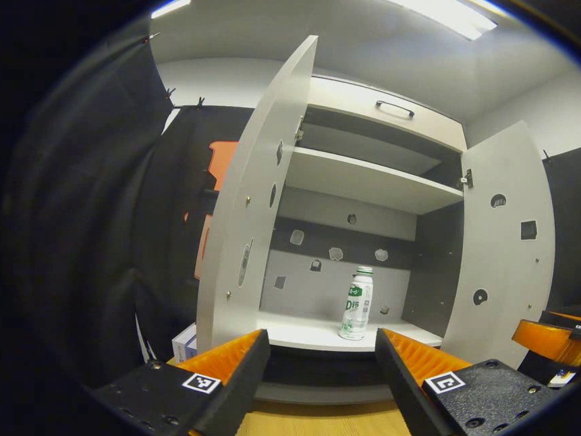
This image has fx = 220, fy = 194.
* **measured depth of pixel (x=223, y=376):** 0.079 metres.
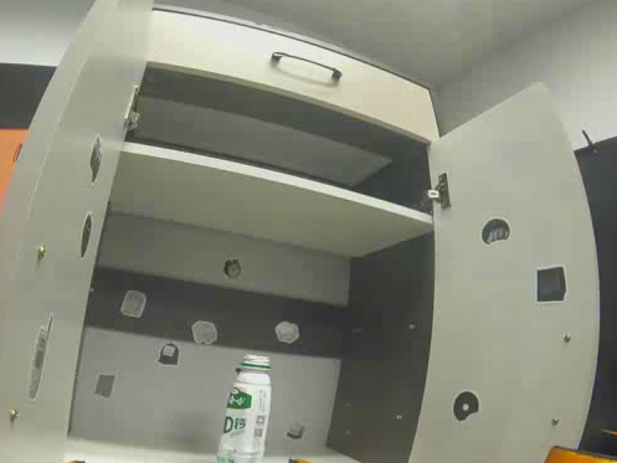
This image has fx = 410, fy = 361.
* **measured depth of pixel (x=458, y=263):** 0.534 metres.
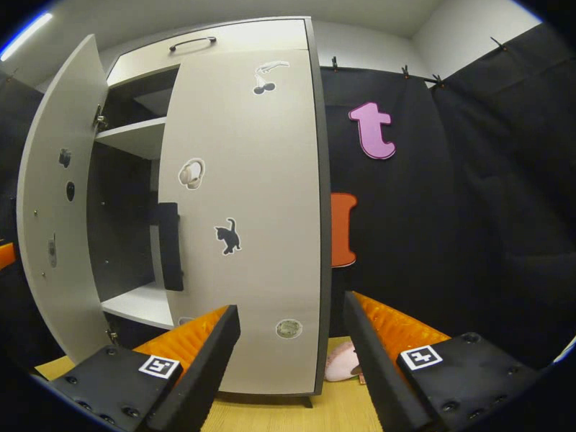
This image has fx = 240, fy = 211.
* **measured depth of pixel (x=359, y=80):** 0.825 metres.
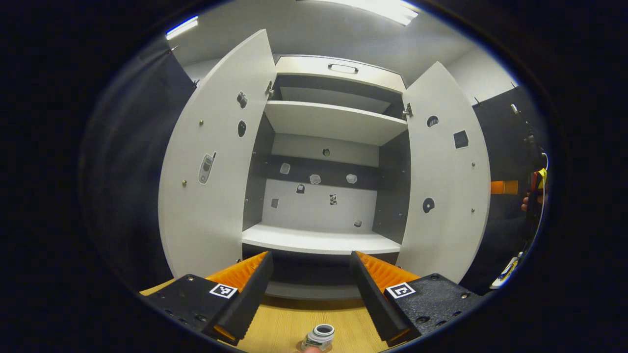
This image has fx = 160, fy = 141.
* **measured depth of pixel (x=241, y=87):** 0.250 metres.
